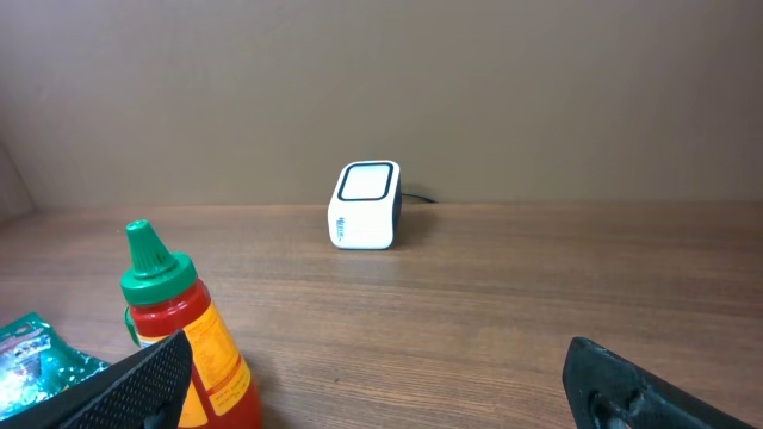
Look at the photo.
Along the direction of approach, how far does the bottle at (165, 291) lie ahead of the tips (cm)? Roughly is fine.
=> Approx. 10 centimetres.
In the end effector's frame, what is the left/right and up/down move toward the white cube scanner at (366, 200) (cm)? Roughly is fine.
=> The gripper should go 2 centimetres left and 13 centimetres down.
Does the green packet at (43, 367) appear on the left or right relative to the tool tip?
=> The green packet at (43, 367)? left.
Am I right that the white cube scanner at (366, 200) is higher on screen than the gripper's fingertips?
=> Yes.
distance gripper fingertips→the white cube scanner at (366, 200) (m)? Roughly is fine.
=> The gap is 0.42 metres.
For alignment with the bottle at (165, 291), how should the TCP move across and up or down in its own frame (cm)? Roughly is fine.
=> To line the gripper up with the bottle at (165, 291) in its own frame, it should move 12 centimetres left and 6 centimetres down.
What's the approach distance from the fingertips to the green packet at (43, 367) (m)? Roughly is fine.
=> It's 0.19 metres.
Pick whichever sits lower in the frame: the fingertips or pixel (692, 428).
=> In the frame, pixel (692, 428) appears lower than the fingertips.
